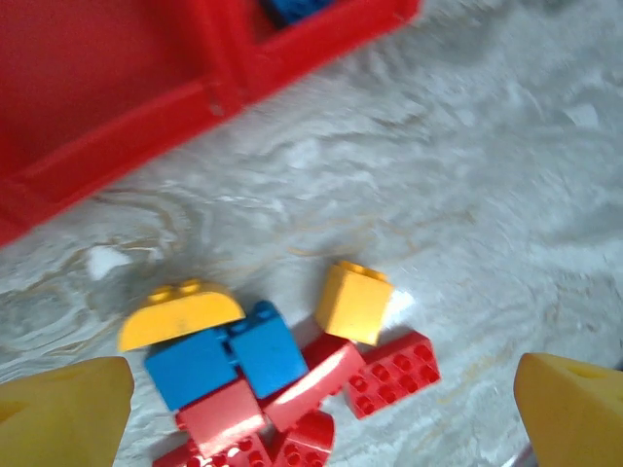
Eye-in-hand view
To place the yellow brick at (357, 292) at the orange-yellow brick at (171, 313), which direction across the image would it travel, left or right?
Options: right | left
left
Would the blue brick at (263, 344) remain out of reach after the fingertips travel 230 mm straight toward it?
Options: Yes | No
No
